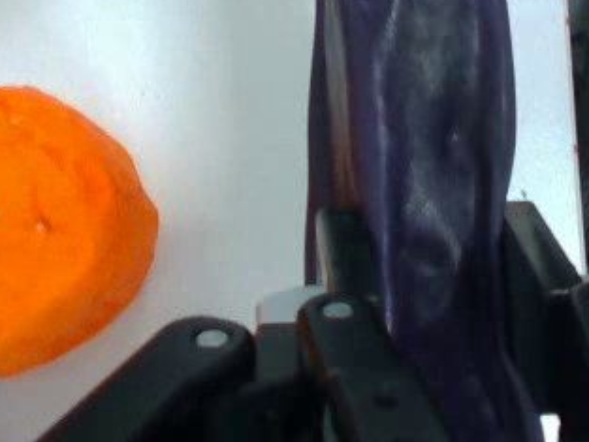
Checking: how far is the tangerine located at (x=4, y=224) from my camera right now?
Options: 10.5 cm | 22.1 cm
22.1 cm
Checking: how far is the eggplant located at (x=411, y=85) from my camera right now?
Options: 18.4 cm | 8.4 cm
18.4 cm
Checking: how far is point (x=471, y=153) from my camera right now?
Options: 34.4 cm | 18.6 cm
18.6 cm
Checking: how far is point (x=294, y=23) from my camera right now?
Options: 84.9 cm | 15.8 cm | 27.6 cm | 48.5 cm
27.6 cm
Checking: how far is point (x=145, y=204) from my camera right now?
Options: 45.6 cm | 8.0 cm | 25.6 cm | 14.3 cm
25.6 cm
Checking: how far is point (x=409, y=296) from my camera right now?
Options: 18.3 cm | 34.0 cm | 63.1 cm
18.3 cm
Give the depth of point (x=420, y=243) relative to the camera.
Options: 32.4 cm | 18.3 cm
18.3 cm
